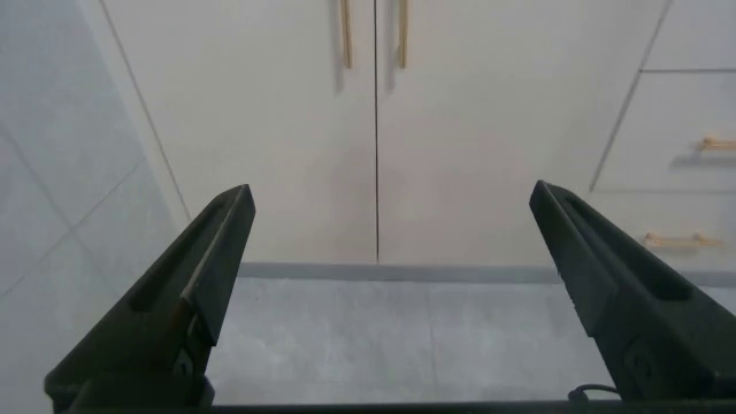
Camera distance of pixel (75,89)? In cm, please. approx. 56.9 centimetres
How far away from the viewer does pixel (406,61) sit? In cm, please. approx. 59.0 centimetres
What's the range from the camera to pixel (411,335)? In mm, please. approx. 898 millimetres
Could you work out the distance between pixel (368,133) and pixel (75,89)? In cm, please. approx. 46.7 centimetres
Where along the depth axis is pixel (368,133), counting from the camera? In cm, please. approx. 68.2 centimetres
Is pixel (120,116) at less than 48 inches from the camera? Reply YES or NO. YES
